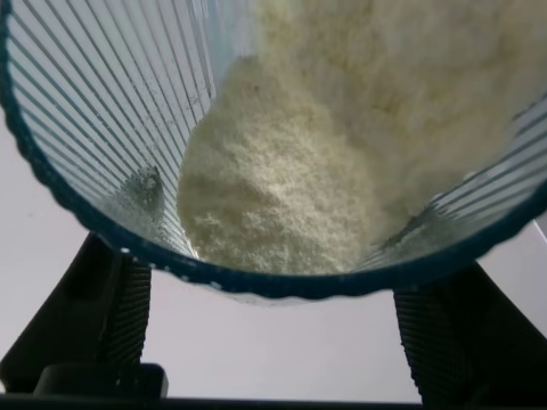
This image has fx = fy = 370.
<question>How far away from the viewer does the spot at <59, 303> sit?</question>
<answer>The spot at <59, 303> has a depth from the camera of 73 mm.</answer>
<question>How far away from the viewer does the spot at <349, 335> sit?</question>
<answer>The spot at <349, 335> has a depth from the camera of 569 mm.</answer>
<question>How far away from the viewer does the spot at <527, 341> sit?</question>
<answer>The spot at <527, 341> has a depth from the camera of 77 mm.</answer>
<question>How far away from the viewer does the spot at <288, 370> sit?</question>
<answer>The spot at <288, 370> has a depth from the camera of 541 mm.</answer>
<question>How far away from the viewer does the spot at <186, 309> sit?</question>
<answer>The spot at <186, 309> has a depth from the camera of 513 mm.</answer>
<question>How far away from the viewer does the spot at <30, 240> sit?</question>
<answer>The spot at <30, 240> has a depth from the camera of 422 mm.</answer>
